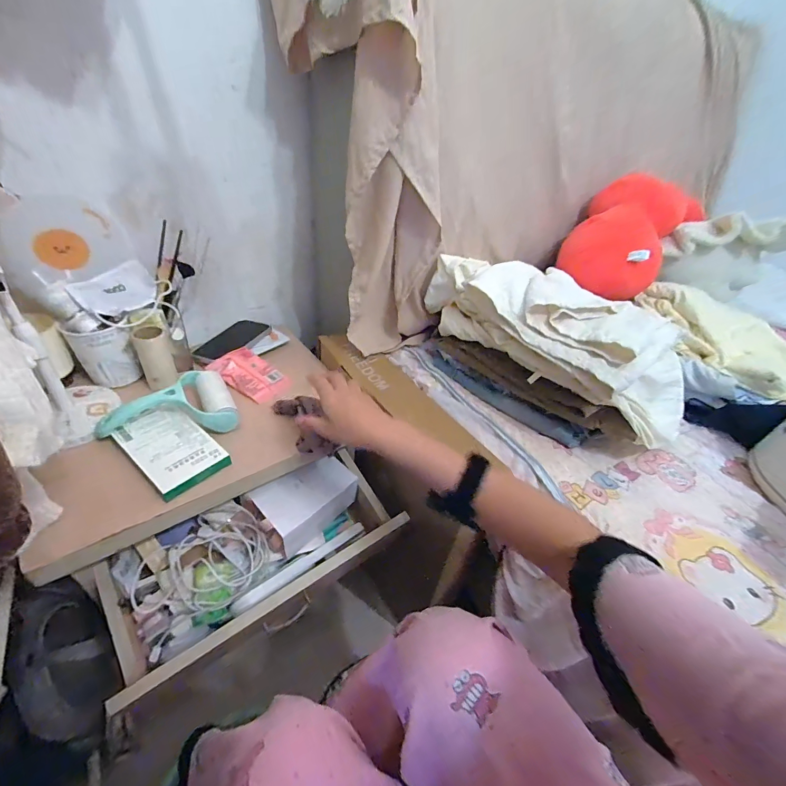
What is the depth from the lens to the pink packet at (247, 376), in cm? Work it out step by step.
Edge pixels: (223, 356), (279, 398)
Physical size across the view: about 11.9 cm
Apparent size = sqrt((279 - 223)^2 + (398 - 356)^2) = 70 px
Focal length: about 380 px
Depth = focal length * physical size / apparent size = 380 * 11.9 / 70 = 64.6 cm
